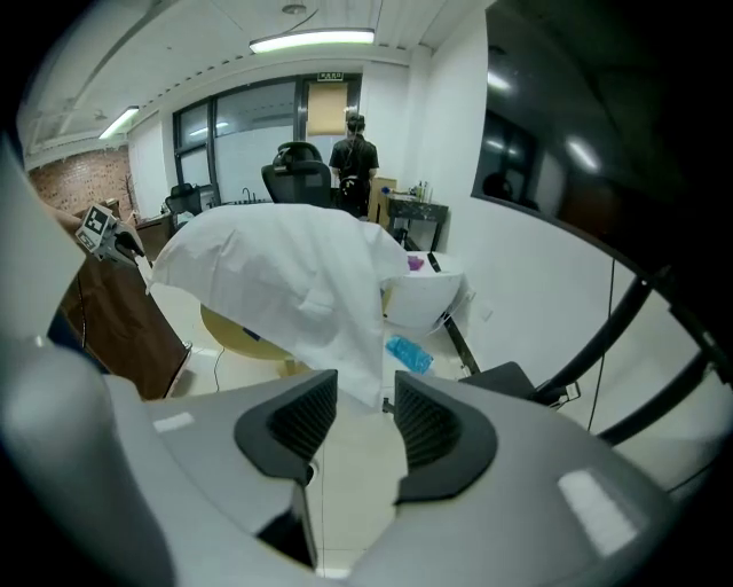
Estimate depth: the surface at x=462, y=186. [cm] The depth is 109.8 centimeters.
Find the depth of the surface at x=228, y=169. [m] Maybe 2.142 meters.
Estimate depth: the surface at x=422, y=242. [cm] The camera is 175.3 centimeters from the surface at x=422, y=242.
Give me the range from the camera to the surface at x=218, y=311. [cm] About 26.1 centimeters.
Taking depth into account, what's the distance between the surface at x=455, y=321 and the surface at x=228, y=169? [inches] Around 154.6 inches, point to point.
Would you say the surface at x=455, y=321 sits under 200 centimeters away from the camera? yes
